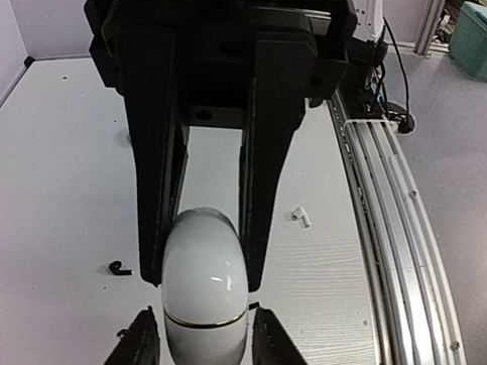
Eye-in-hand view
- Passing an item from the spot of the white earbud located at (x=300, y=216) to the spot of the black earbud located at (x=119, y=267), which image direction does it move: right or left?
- left
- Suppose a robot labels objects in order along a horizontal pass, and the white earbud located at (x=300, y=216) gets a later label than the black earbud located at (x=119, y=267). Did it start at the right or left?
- left
